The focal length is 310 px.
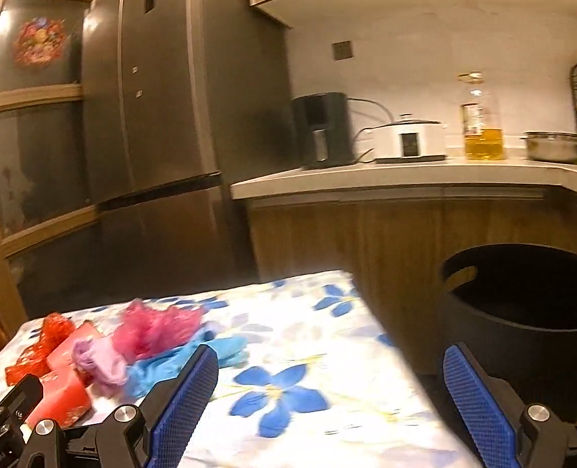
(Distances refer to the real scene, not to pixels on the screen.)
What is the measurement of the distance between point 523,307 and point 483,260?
0.099 metres

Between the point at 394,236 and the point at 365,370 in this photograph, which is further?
the point at 394,236

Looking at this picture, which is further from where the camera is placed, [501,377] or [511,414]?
[501,377]

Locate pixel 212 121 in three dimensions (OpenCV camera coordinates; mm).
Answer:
(-243, -352, 921)

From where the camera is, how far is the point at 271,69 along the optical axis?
123.7cm

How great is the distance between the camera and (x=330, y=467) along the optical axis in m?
0.179

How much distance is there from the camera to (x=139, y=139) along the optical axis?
97.8 centimetres

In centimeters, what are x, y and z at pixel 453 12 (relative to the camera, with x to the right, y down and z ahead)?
(67.0, -101.6, 98.8)

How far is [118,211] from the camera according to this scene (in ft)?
3.742

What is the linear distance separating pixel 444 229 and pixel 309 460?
2.420ft

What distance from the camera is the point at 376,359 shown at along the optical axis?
30.8 cm

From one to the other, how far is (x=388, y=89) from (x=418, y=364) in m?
1.121

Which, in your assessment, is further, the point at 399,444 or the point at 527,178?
the point at 527,178

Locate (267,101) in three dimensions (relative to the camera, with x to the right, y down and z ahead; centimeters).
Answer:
(-9.9, -54.4, 120.7)

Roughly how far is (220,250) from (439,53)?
3.917 feet

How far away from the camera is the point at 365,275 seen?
2.984ft

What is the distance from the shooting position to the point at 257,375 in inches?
11.69

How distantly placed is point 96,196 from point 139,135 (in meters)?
0.430

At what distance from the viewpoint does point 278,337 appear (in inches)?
15.20

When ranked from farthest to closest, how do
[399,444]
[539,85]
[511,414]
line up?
[539,85] > [399,444] > [511,414]

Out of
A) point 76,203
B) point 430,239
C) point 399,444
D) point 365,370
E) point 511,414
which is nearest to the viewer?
point 511,414

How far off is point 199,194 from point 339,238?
1.450 feet

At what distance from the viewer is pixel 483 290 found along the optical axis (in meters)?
0.362
